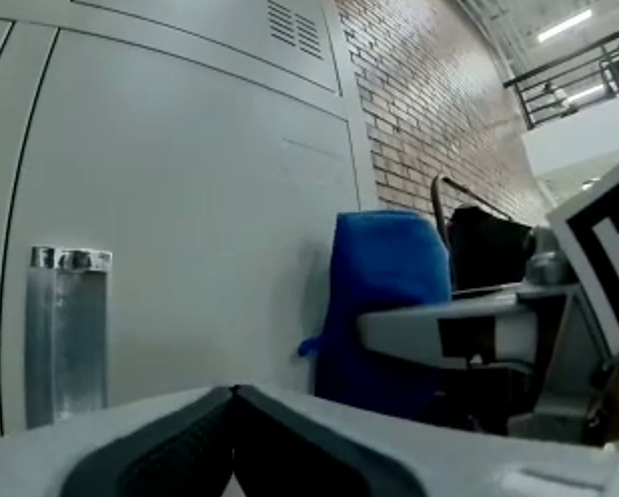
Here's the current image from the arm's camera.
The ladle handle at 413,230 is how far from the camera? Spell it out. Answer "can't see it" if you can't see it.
can't see it
What's the camera depth reading for the handle at 69,331? Spell it out. Answer "can't see it" if you can't see it.
twelve centimetres
Where in the image can you see the cloth? Answer "can't see it" if you can't see it.
385,301
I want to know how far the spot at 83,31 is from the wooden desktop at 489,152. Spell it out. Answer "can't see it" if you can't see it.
can't see it
